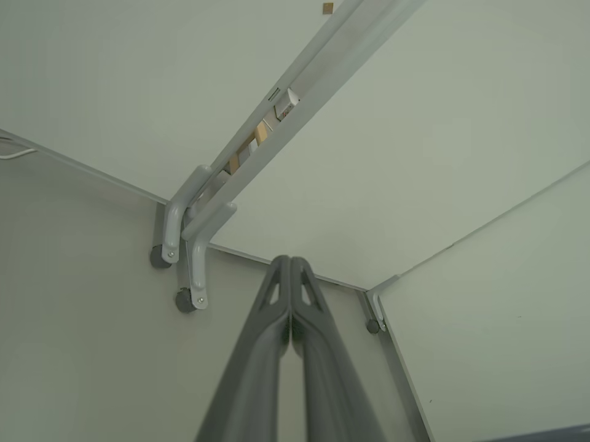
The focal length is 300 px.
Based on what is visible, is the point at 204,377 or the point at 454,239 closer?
the point at 204,377

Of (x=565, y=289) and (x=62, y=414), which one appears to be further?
(x=565, y=289)

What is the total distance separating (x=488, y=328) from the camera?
902 mm

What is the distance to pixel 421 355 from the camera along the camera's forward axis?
3.351 ft

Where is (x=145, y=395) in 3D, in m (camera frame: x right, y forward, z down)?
(-0.245, 0.471, 0.287)

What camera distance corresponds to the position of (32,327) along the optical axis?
0.427 m

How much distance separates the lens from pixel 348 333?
3.412ft

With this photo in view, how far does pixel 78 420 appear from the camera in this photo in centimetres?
39.4

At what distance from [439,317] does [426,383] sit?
230mm

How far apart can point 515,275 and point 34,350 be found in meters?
1.164

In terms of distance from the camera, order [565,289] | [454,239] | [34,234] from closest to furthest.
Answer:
[34,234], [565,289], [454,239]

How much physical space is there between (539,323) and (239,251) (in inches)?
34.29

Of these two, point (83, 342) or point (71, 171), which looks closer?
point (83, 342)

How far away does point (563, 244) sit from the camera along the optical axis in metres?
0.831

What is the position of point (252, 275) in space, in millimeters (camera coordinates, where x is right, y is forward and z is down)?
(-118, 832, 153)

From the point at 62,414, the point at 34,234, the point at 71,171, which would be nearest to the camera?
the point at 62,414

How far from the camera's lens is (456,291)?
1010 mm

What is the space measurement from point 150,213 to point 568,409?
116.1 cm

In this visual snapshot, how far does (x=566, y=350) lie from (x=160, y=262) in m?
1.046

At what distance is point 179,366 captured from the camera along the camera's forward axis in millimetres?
541

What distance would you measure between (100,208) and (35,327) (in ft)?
0.922

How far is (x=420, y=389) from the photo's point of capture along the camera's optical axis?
3.245 ft

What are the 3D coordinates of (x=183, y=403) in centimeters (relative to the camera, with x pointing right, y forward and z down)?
(-19.5, 50.3, 32.0)
